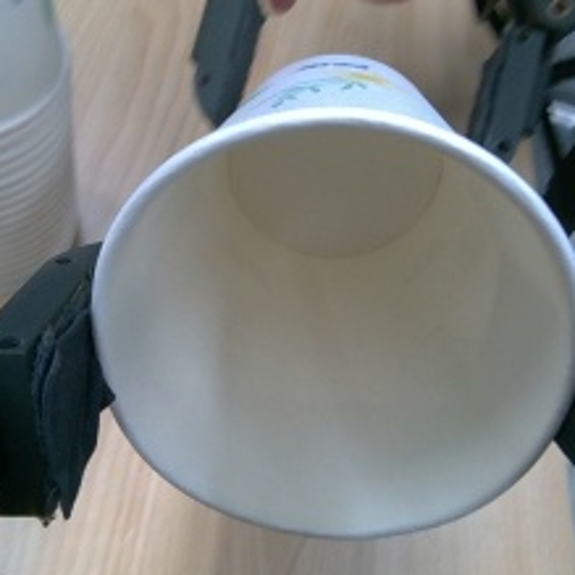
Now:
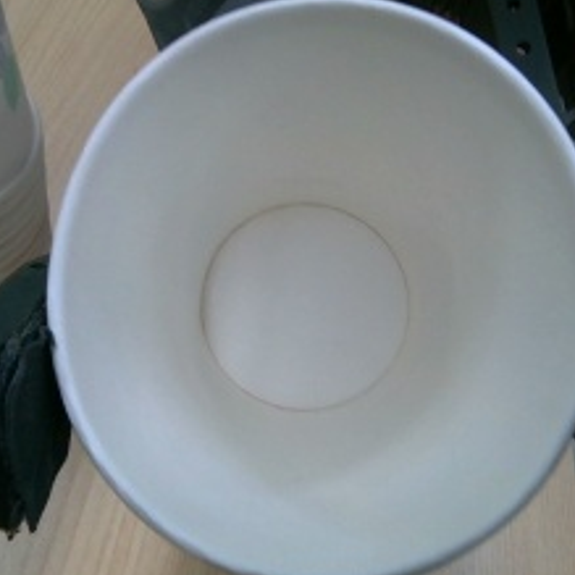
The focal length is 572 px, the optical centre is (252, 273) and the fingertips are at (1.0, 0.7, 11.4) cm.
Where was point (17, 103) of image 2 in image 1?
[51, 17]
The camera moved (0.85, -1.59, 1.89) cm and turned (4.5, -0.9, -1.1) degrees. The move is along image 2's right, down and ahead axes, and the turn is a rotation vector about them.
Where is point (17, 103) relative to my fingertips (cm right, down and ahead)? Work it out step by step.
In image 1: (51, 17)
Lens distortion: small
With the camera's turn undone = (51, 17) rotated by (-4.5, 0.9, 1.1) degrees = (71, 67)
Parallax in x = 71 − 17 = 54 px
Pixels from centre = 71 − 252 = -181 px
Depth = (focal length × move right − pixels from centre × move ahead) ÷ parallax = (572 × 0.85 − (-181) × 1.89) ÷ 54 = (486.2 − (-342.09)) ÷ 54 = 828.29 ÷ 54 = 15.3 cm
Right of the camera = (x − centre x) × depth ÷ focal length = (17 − 252) × 15.3 ÷ 572 = -6.3 cm
Down from the camera = (y − centre y) × depth ÷ focal length = (103 − 273) × 15.3 ÷ 572 = -4.5 cm
Offset = (right, down, depth) − fingertips = (-6.3, -4.5, 15.3) − (1.0, 0.7, 11.4) = (-7.3, -5.2, 3.9) cm
Between the fingers? no
